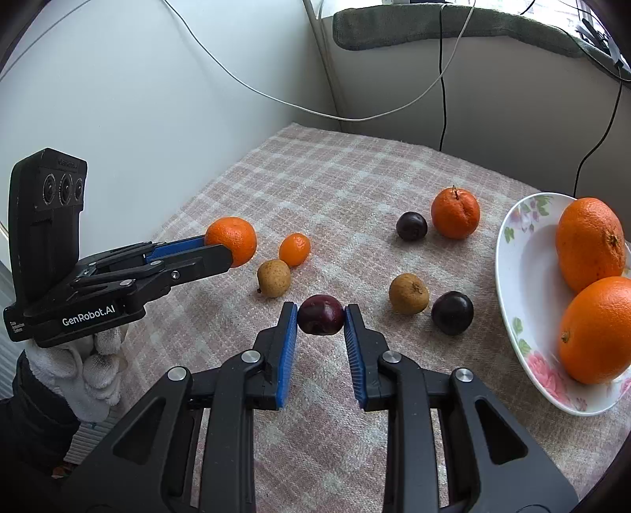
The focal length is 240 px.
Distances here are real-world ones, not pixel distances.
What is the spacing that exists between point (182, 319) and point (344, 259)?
159 millimetres

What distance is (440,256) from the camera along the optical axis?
171mm

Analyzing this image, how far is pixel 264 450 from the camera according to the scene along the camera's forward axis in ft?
0.366

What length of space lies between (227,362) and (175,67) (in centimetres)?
36.5

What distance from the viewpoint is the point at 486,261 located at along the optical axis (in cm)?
15.6

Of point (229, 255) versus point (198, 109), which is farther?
point (198, 109)

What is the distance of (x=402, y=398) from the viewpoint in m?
0.058

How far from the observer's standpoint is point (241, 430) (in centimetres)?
4.6

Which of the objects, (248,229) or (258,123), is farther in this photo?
(258,123)

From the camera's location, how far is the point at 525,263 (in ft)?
0.419

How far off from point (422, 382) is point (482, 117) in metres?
0.381

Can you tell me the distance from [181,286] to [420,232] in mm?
230

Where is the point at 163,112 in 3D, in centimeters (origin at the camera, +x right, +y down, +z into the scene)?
(-21.1, -18.7, 24.5)

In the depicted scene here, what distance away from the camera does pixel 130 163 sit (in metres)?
0.240

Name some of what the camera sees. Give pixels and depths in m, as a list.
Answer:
- small kumquat [295,249]: 0.195 m
- dark red plum [320,321]: 0.111 m
- floral plate [521,276]: 0.122 m

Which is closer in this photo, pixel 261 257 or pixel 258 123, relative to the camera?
pixel 261 257

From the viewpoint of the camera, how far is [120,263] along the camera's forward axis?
139 mm

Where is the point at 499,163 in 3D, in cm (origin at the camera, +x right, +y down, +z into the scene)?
(29.3, -13.9, 29.3)
